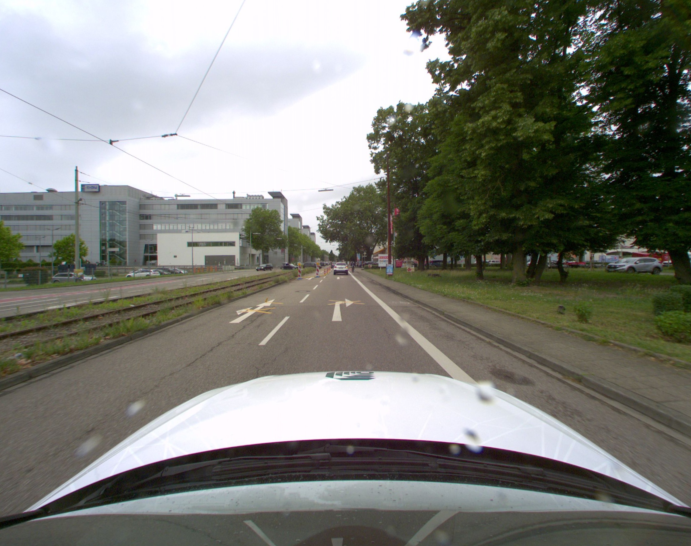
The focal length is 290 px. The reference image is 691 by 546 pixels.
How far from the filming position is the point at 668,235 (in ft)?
41.7

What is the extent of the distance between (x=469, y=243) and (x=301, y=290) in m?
10.7

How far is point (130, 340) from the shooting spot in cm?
630

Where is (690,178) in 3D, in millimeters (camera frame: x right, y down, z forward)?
(15009, -4067, 12640)

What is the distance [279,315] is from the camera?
8890mm

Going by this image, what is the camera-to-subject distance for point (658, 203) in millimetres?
13104

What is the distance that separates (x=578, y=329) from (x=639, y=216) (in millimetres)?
12628

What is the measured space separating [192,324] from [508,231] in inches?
636

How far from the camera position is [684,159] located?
13.0 metres

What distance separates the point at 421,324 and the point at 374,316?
1.51 metres

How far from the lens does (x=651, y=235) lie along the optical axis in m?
13.3

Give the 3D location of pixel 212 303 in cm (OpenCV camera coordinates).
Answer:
(-475, 105, 1059)

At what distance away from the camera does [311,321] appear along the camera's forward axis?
7969 millimetres

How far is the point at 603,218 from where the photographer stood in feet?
61.1

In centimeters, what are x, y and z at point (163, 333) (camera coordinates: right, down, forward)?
(-422, 138, 690)

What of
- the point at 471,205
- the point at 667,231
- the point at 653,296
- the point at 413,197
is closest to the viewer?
the point at 653,296

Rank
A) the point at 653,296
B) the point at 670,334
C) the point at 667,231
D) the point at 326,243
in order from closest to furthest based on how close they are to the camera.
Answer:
the point at 670,334, the point at 653,296, the point at 667,231, the point at 326,243

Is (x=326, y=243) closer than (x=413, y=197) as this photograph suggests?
No

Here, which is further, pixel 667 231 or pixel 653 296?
pixel 667 231

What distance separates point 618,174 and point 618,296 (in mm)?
7105

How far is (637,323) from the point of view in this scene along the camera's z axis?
682 centimetres

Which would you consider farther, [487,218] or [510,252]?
[510,252]

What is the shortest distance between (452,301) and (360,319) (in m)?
4.28
